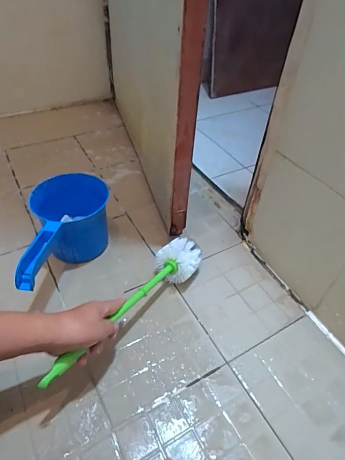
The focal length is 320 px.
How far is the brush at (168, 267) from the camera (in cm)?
51.3
